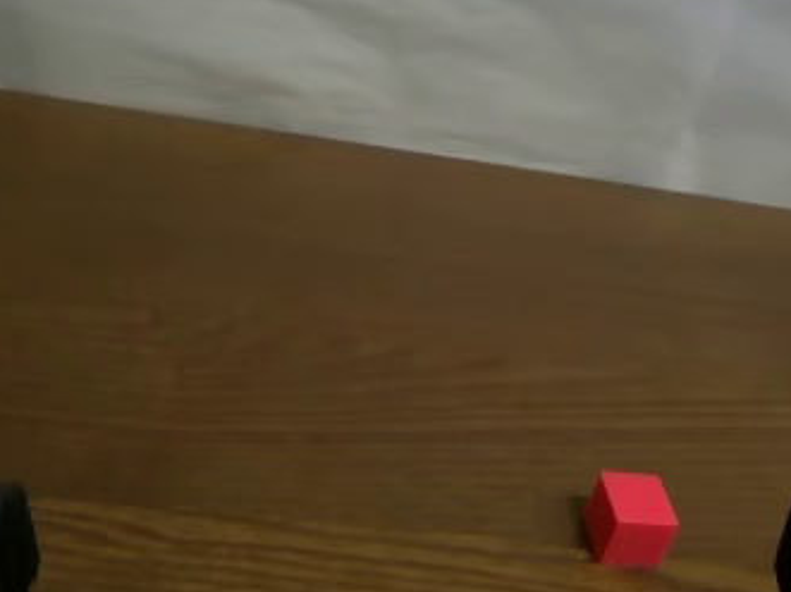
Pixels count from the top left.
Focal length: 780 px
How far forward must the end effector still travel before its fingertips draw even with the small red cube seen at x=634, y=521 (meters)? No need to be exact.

0.15 meters

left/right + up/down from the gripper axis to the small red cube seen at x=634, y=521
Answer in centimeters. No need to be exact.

right: 8 centimeters; down: 15 centimeters

